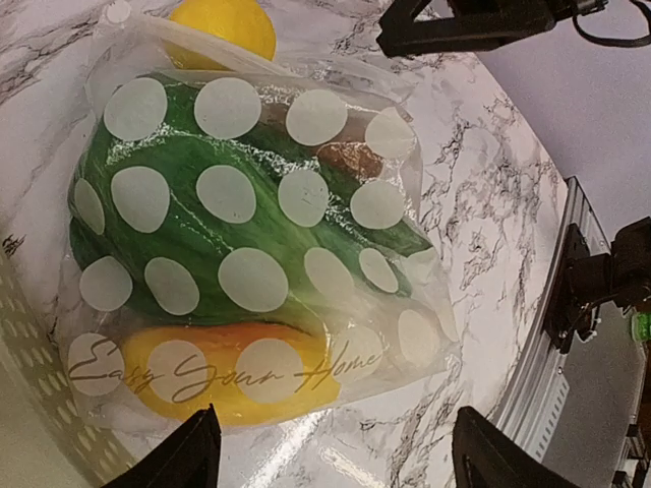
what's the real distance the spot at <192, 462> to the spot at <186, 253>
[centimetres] Approx. 8 cm.
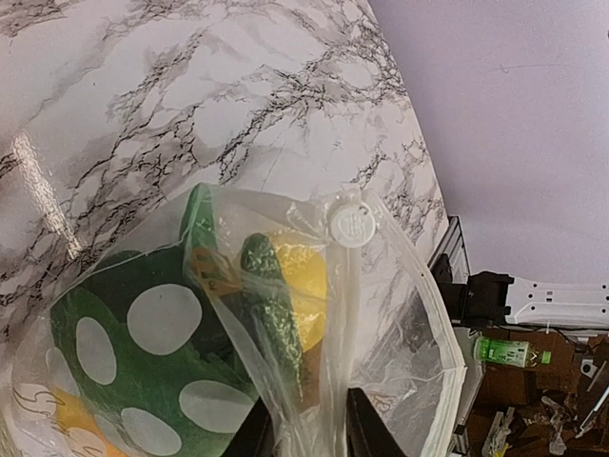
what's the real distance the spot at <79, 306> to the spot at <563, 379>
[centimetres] Approx. 328 cm.
